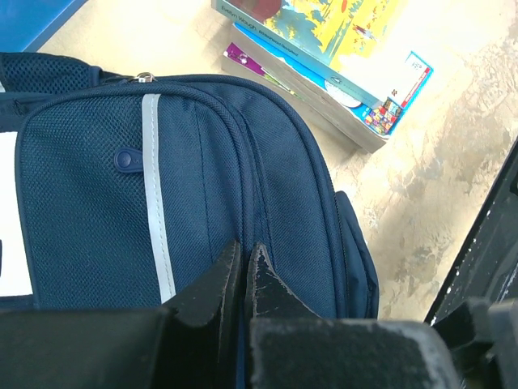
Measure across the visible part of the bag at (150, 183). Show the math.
True size ≈ 17.0 cm
Edge pixels: (16, 180), (333, 189)
Size in the image = √((333 - 16)² + (189 - 180)²) = 317 px
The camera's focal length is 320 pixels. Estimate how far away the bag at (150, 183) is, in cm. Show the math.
Distance from the camera = focal length × true size / size in the image = 320 × 17.0 / 317 = 17.2 cm
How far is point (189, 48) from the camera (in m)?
0.355
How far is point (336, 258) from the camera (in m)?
0.167
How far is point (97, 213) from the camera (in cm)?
16.4
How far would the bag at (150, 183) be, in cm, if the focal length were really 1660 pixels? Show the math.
Distance from the camera = focal length × true size / size in the image = 1660 × 17.0 / 317 = 89.0 cm
